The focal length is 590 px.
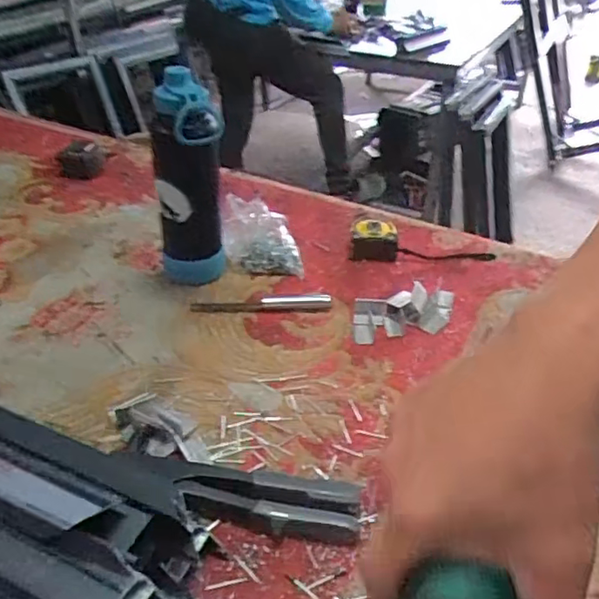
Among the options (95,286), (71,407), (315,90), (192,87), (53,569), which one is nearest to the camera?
(53,569)

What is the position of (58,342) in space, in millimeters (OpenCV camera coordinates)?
(-315, 56, 773)

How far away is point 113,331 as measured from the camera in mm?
792

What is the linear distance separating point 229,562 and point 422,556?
332 millimetres

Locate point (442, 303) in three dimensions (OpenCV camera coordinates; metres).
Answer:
(0.210, 0.006, 0.866)

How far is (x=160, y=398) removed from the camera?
0.672 meters

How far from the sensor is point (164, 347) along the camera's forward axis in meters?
0.761

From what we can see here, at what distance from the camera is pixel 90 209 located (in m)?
1.046

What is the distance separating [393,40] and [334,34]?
22.3cm

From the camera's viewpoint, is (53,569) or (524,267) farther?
(524,267)

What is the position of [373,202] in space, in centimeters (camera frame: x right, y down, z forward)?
(32.4, -42.2, 257.1)

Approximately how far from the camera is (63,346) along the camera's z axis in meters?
0.769

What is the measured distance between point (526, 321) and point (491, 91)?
2.190 metres

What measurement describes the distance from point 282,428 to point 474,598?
17.28 inches

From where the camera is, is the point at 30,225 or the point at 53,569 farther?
the point at 30,225

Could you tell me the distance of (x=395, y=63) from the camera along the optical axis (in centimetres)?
216.8

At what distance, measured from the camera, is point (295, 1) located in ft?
6.551

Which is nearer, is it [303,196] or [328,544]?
[328,544]

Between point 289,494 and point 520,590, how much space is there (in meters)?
0.358

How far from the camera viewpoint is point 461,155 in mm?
2801

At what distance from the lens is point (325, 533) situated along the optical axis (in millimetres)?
549

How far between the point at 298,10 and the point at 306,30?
106mm

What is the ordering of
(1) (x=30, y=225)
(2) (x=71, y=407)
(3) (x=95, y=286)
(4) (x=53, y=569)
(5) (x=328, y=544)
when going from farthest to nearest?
1. (1) (x=30, y=225)
2. (3) (x=95, y=286)
3. (2) (x=71, y=407)
4. (5) (x=328, y=544)
5. (4) (x=53, y=569)
